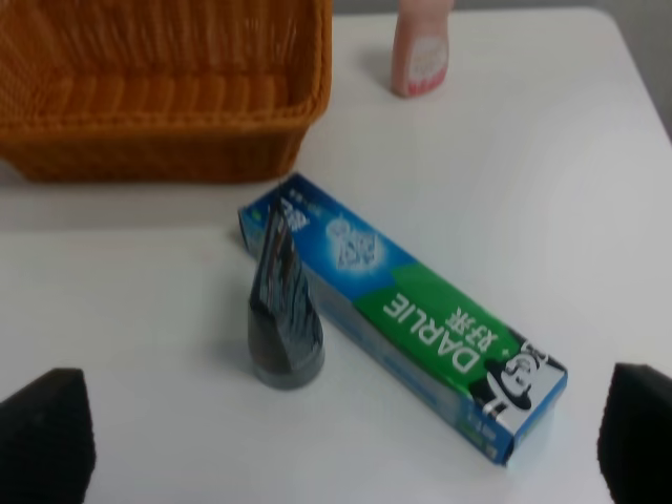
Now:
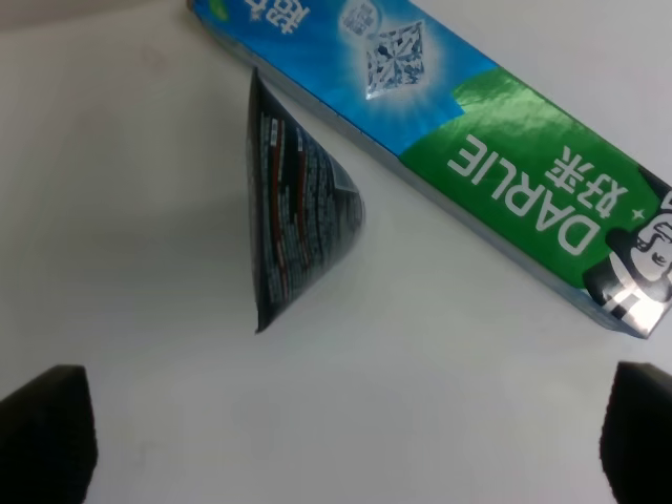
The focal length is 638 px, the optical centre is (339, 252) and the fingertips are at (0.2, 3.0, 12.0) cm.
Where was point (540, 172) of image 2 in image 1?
[442, 319]
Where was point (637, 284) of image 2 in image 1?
[506, 395]
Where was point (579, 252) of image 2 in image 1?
[465, 370]
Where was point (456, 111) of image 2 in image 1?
[391, 280]
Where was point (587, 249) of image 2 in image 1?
[471, 369]
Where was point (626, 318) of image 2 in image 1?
[498, 419]
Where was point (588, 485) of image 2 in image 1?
out of view
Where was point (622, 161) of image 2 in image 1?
[494, 320]
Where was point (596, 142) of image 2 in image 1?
[477, 306]
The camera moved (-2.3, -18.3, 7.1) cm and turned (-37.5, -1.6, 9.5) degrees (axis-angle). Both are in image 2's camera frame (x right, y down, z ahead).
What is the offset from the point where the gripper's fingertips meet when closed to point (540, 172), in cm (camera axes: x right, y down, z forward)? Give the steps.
Match in image 1: (442, 319)
Lens distortion: small
With the camera's turn undone = (442, 319) rotated by (37.5, 1.6, -9.5) degrees = (452, -163)
Shift in y = -163 - 172 = -335 px
Pixels from centre = -163 - 252 = -415 px
Depth = (focal length * move down - pixels from centre * move ahead) / shift = (638 * (-18.3) - (-415) * 7.1) / (-335) = (-11675.4 - (-2946.5)) / (-335) = -8728.9 / (-335) = 26.1 cm
Right of the camera = (x - centre x) * depth / focal length = (540 - 339) * 26.1 / 638 = 8.2 cm
Down from the camera = (y - centre y) * depth / focal length = (172 - 252) * 26.1 / 638 = -3.3 cm
From the fingertips = (right, down, depth) - fingertips = (8.2, -3.3, 26.1) - (0.2, 3.0, 12.0) = (8.0, -6.3, 14.1) cm
Between the fingers? no
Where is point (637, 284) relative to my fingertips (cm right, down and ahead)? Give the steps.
Match in image 1: (506, 395)
Lens distortion: small
With the camera's turn undone = (506, 395) rotated by (37.5, 1.6, -9.5) degrees = (527, -79)
Shift in y = -79 - 284 = -363 px
Pixels from centre = -79 - 252 = -331 px
Depth = (focal length * move down - pixels from centre * move ahead) / shift = (638 * (-18.3) - (-331) * 7.1) / (-363) = (-11675.4 - (-2350.1)) / (-363) = -9325.3 / (-363) = 25.7 cm
Right of the camera ~ 11.9 cm
Down from the camera ~ 1.3 cm
From the fingertips = (right, down, depth) - fingertips = (11.9, 1.3, 25.7) - (0.2, 3.0, 12.0) = (11.7, -1.7, 13.7) cm
Between the fingers? no
